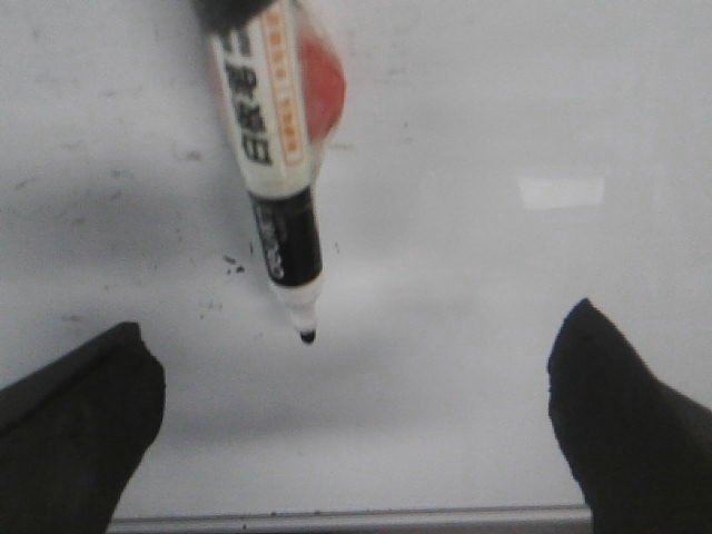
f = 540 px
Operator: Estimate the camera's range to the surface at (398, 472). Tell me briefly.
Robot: The camera sees the surface at (398, 472) at a depth of 10.2 inches.
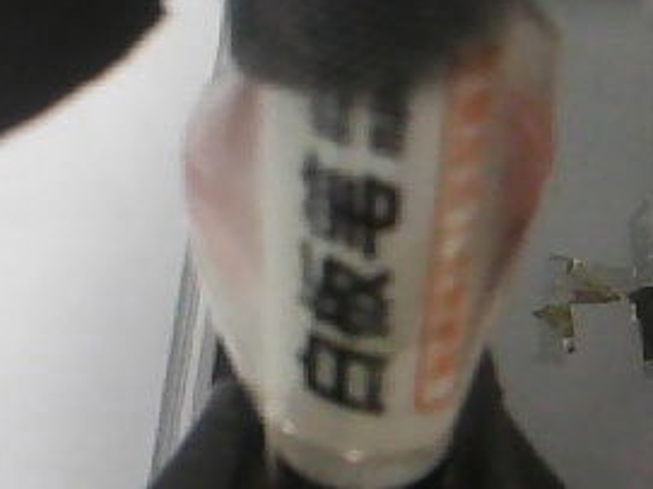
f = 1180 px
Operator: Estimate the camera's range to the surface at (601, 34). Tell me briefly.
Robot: The camera sees the surface at (601, 34) at a depth of 44.2 inches.
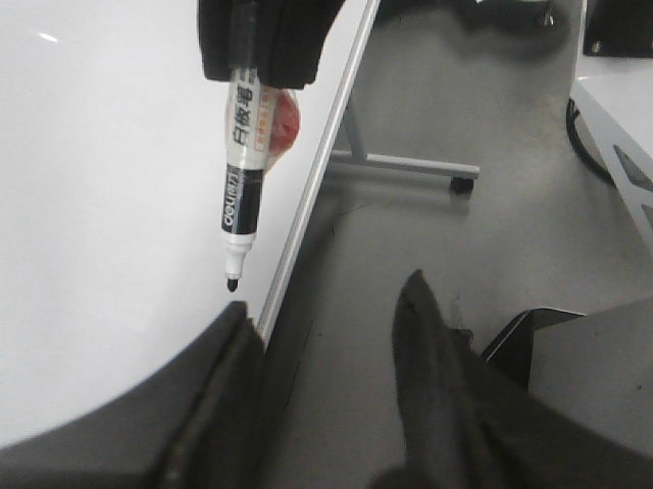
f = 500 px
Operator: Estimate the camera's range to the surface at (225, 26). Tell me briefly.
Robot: The camera sees the surface at (225, 26) at a depth of 6.3 inches.
